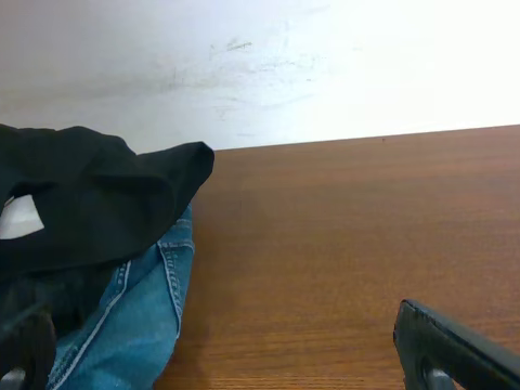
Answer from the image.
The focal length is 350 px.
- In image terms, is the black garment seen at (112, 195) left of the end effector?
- Yes
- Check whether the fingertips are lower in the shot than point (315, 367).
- No
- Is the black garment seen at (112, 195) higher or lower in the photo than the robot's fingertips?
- Higher
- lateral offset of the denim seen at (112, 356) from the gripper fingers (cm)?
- Left 7.2 cm
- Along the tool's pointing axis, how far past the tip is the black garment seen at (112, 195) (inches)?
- 6.2 in
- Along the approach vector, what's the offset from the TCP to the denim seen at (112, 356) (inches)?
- 3.3 in
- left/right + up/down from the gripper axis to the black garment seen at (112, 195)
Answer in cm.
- Left 8.3 cm, then down 4.0 cm
